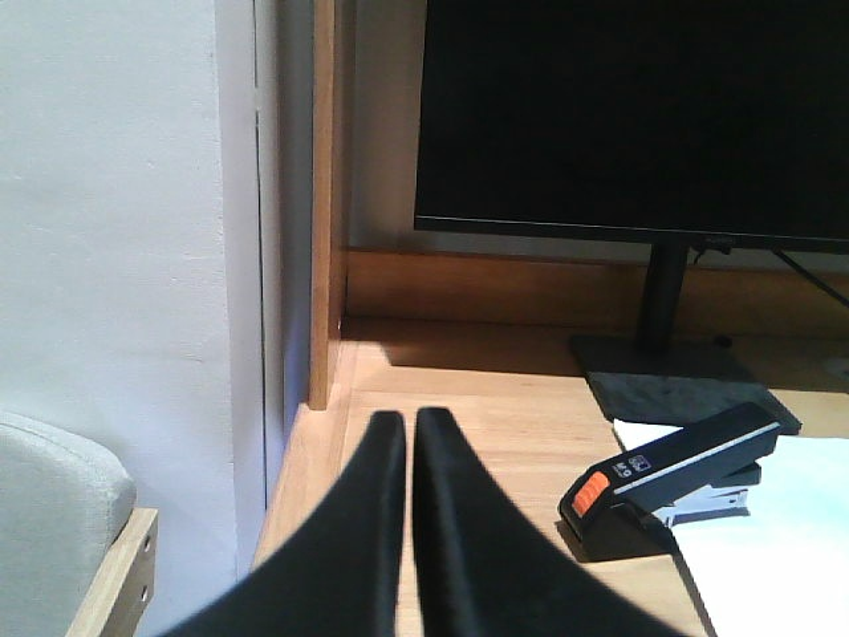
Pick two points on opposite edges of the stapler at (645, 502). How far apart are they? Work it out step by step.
True span ≈ 14.3 cm
Edge pixels: (572, 533), (773, 448)
Apparent span = √((773 - 572)² + (533 - 448)²) = 218 px
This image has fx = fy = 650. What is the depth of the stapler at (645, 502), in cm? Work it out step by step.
Depth = focal length × true span / apparent span = 650 × 14.3 / 218 = 42.6 cm
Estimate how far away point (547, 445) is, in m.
0.549
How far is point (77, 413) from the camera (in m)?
0.573
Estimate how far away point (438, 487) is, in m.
0.088
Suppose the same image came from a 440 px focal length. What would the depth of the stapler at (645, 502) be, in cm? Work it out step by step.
Depth = focal length × true span / apparent span = 440 × 14.3 / 218 = 28.9 cm
